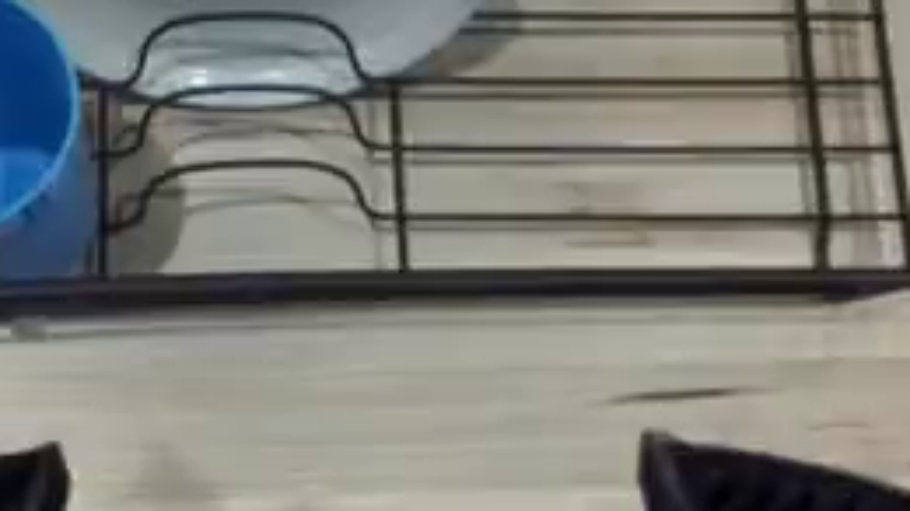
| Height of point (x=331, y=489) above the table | 0 millimetres |
